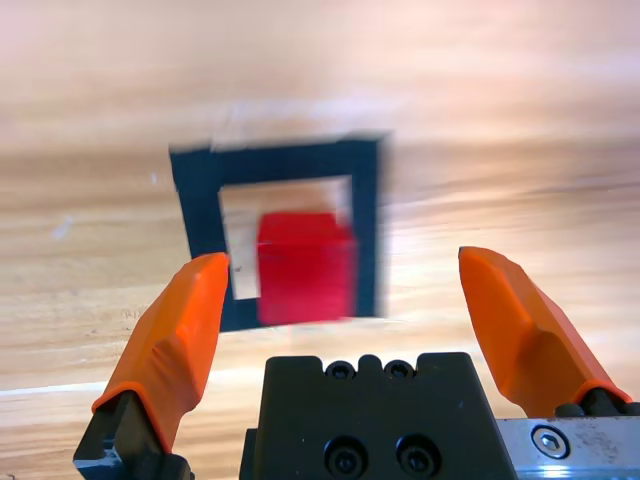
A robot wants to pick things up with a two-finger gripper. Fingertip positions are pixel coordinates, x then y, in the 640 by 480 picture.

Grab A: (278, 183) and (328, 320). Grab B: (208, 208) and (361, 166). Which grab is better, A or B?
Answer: A

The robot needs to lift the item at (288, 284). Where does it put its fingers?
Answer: [[237, 262], [358, 257]]

